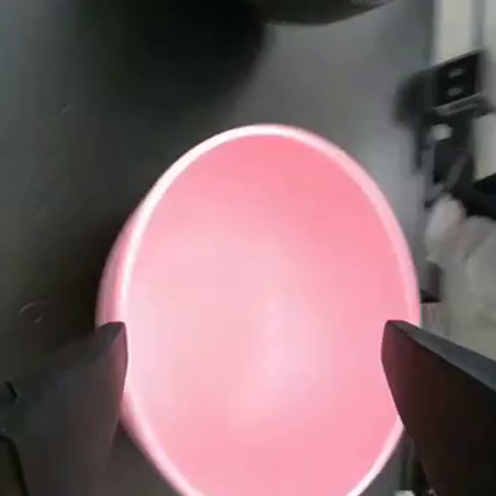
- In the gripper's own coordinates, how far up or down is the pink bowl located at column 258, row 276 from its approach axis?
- Down by 3.1 centimeters.
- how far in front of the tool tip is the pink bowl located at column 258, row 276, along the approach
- Roughly 12.4 centimeters.
